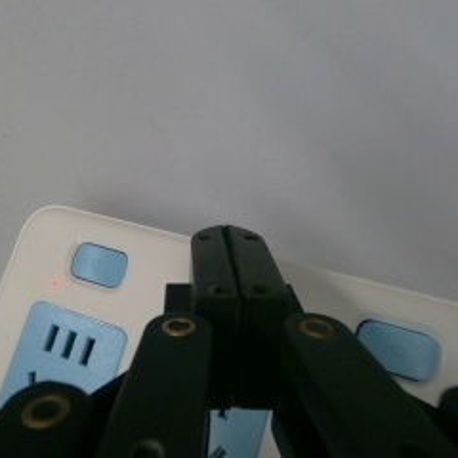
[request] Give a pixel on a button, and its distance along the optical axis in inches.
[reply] 98,264, 5.0 inches
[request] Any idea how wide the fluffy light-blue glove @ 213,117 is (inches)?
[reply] I can't spot any fluffy light-blue glove.
